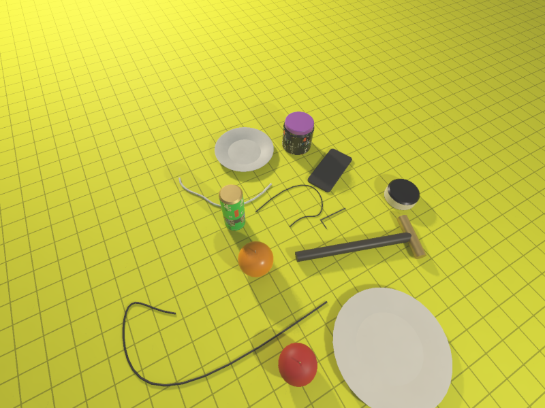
The plate at (392, 350) appears at a camera distance of 24.3 inches.
The estimated depth of the jar at (298, 132) from the camera is 31.9 inches.
Measured point to point, the hammer at (369, 244) and the spot at (414, 173) are 11.7 inches apart.
The distance separating the jar at (298, 132) and the plate at (392, 350) is roughly 22.1 inches.
Comparing the spot at (414, 173) and the spot at (346, 317), the more distant object is the spot at (414, 173).
